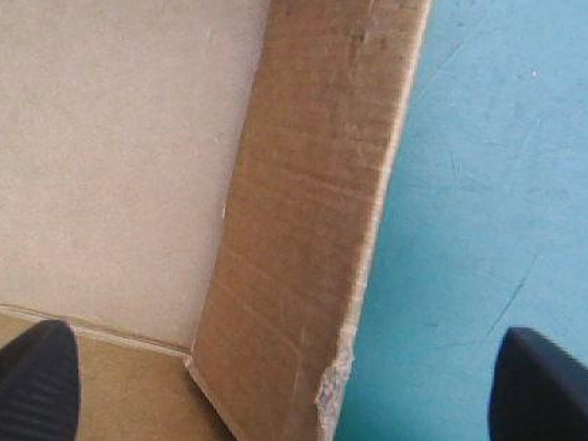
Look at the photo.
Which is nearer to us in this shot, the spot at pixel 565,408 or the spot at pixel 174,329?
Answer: The spot at pixel 565,408
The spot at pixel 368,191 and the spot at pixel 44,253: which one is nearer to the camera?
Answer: The spot at pixel 368,191
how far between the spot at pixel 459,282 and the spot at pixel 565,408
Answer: About 7.5 in
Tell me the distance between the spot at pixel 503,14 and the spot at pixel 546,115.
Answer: About 1.7 in
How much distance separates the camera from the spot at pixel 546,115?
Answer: About 11.0 in
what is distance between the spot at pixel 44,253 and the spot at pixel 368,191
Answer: About 6.9 in
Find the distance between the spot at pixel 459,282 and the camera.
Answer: About 11.2 in
